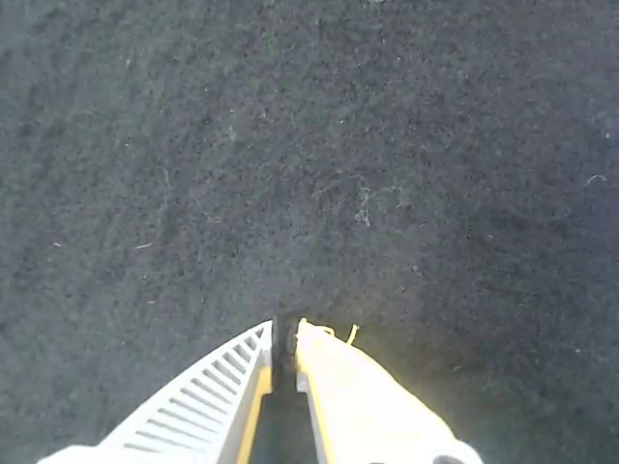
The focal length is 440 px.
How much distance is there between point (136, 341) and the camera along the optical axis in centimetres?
14.5

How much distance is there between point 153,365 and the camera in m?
0.144

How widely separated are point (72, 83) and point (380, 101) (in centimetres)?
10.9

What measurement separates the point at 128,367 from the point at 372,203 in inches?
3.87

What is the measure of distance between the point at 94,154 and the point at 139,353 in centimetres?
7.0

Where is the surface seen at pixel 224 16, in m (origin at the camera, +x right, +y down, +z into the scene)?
(-0.027, -0.077, 0.161)

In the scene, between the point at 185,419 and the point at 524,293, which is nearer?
the point at 185,419

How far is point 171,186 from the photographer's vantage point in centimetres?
15.2

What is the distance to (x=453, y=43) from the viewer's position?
0.163 m

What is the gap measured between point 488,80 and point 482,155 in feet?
0.093

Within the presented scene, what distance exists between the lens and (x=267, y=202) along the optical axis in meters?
0.152

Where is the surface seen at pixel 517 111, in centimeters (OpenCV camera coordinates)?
(7.9, -4.2, 16.0)

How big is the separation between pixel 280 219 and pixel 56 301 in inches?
3.10

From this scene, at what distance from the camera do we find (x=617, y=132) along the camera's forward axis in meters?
0.161

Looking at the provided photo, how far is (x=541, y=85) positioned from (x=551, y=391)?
0.354 ft

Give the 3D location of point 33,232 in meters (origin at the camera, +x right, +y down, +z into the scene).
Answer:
(-0.090, 0.002, 0.149)

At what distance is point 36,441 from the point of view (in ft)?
0.459

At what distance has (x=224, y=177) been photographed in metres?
0.153

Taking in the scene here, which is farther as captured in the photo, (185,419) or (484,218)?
(484,218)

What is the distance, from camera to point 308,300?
5.85 inches

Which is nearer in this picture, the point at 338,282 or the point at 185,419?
the point at 185,419
